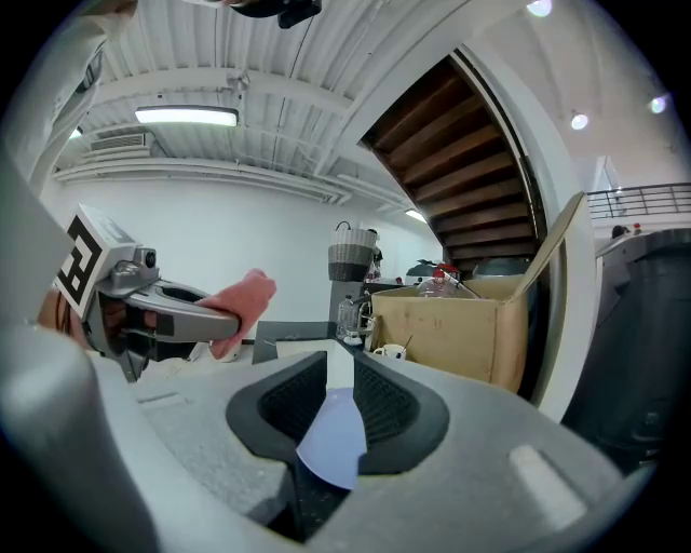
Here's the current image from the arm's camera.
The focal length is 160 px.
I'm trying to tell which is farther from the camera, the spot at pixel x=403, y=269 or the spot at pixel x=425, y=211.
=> the spot at pixel x=403, y=269
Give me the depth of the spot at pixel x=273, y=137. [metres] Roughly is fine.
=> 1.7 m
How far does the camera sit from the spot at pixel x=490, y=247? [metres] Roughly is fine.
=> 1.7 m
